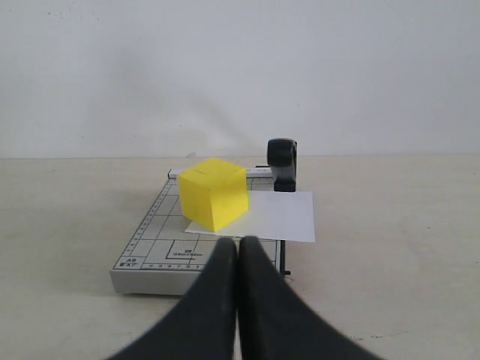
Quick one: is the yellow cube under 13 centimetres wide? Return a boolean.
True
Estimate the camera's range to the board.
39.6 centimetres
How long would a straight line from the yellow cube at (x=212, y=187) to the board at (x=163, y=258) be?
9.2 centimetres
